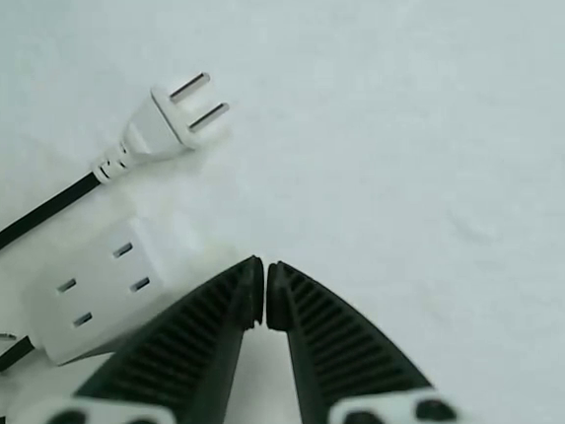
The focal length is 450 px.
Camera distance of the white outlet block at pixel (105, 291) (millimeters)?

139 millimeters from the camera.

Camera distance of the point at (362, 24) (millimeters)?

163 millimeters from the camera.

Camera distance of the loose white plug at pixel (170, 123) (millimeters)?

152 millimeters from the camera.

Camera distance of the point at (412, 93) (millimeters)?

159 millimeters from the camera.

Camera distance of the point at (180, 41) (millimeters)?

168 millimeters from the camera.

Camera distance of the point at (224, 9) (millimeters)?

168 millimeters from the camera.

